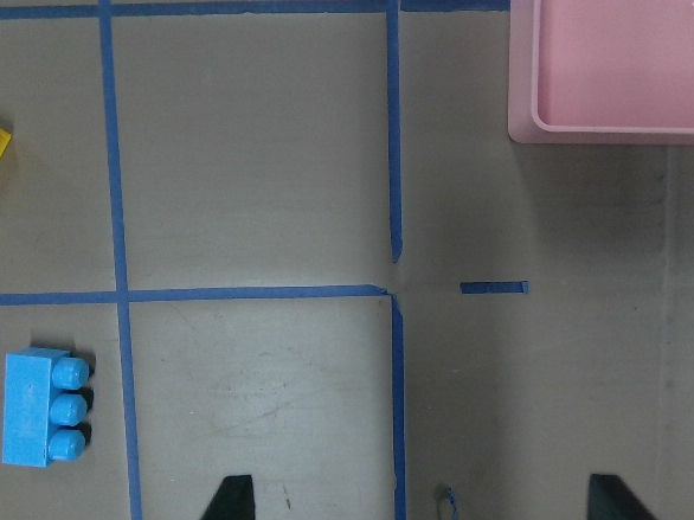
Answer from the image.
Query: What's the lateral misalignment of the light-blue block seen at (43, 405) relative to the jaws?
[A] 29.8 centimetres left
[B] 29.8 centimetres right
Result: [A] 29.8 centimetres left
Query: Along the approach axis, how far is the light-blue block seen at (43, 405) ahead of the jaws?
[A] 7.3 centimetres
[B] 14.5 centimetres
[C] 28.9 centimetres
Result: [C] 28.9 centimetres
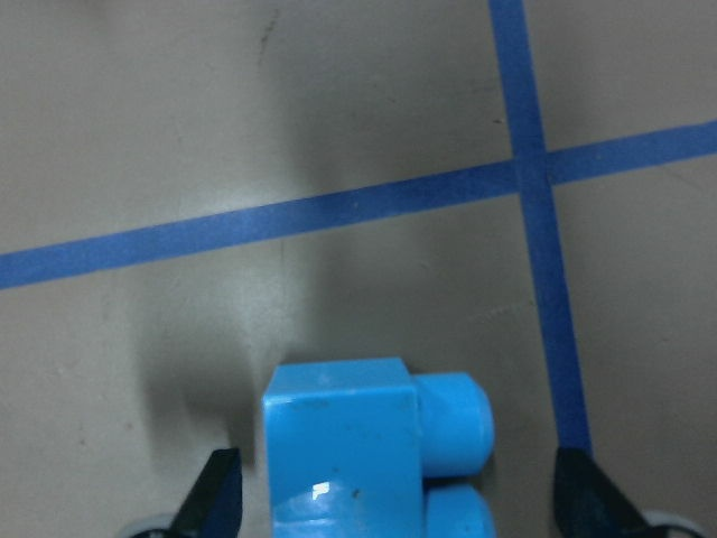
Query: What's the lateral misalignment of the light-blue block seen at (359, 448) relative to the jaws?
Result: 1.3 centimetres left
